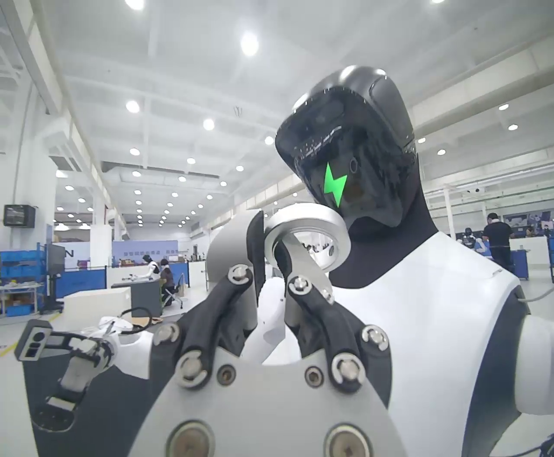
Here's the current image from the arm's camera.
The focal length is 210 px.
If I'm looking through this camera, how far away is the spot at pixel (190, 12) in metres? Roughly is fine. Digits only.
2.8
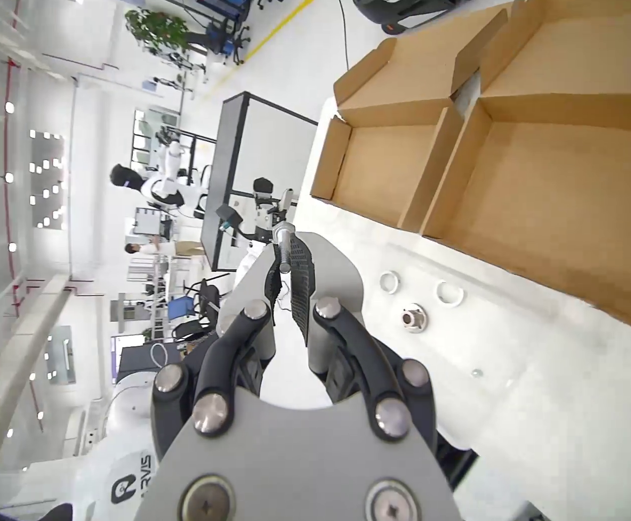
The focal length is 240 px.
If I'm looking through this camera, how far away is the spot at pixel (295, 39) in metres? Roughly is fine. Digits only.
2.4
